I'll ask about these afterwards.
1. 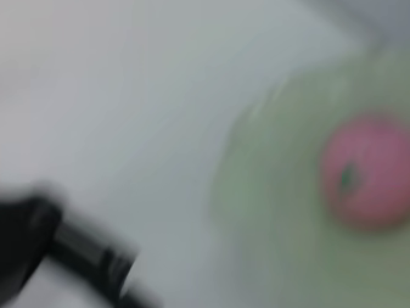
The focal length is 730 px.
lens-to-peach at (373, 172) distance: 420 millimeters
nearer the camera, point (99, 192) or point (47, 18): point (99, 192)
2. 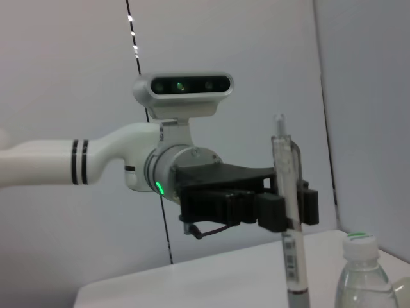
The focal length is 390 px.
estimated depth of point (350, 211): 871 millimeters
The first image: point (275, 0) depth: 635 millimeters
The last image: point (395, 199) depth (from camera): 710 millimeters
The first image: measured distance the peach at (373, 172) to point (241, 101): 156 millimeters
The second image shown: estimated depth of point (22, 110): 787 millimeters
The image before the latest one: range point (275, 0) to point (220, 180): 212 millimeters
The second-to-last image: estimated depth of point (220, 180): 495 millimeters
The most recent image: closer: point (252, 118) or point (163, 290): point (163, 290)
